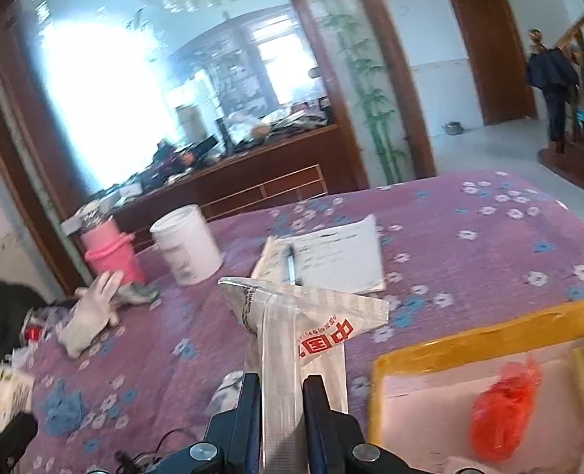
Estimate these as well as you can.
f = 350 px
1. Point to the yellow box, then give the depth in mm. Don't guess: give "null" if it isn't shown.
[499, 341], 207mm
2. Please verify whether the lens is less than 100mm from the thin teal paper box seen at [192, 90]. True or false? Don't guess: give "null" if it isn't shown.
null
